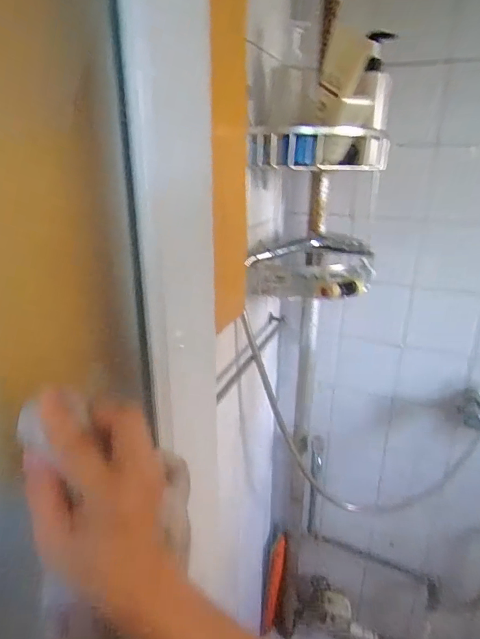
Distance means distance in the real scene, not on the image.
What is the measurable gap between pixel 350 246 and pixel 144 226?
58.6cm

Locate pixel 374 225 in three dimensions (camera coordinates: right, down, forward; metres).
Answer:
(0.285, -0.200, 0.883)

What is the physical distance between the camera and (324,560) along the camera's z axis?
1.242 meters

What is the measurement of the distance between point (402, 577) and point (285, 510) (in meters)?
0.369

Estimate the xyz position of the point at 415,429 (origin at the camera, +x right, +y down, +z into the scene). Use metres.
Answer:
(0.433, 0.270, 1.026)

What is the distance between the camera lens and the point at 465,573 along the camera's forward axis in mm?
1104

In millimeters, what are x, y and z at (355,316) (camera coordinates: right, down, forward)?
(283, -8, 1019)

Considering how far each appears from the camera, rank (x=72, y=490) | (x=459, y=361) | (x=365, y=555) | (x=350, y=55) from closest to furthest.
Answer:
(x=72, y=490) < (x=350, y=55) < (x=459, y=361) < (x=365, y=555)

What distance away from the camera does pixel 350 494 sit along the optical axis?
3.752ft

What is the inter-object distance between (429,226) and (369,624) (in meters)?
1.167

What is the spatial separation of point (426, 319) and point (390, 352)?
0.397 ft

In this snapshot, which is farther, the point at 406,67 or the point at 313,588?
the point at 313,588

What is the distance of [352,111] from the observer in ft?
2.074

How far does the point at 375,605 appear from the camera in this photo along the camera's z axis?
122.8 centimetres

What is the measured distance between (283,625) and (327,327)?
95.6cm

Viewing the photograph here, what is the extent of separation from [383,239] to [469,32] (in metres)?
0.388

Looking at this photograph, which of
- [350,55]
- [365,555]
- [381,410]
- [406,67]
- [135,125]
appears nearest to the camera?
[135,125]

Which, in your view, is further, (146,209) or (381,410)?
(381,410)

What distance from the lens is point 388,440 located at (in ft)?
3.521

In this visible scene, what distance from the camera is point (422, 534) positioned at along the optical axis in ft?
3.629

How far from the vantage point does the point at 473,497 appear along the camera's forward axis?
104.0cm

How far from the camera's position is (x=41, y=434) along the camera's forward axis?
257 millimetres
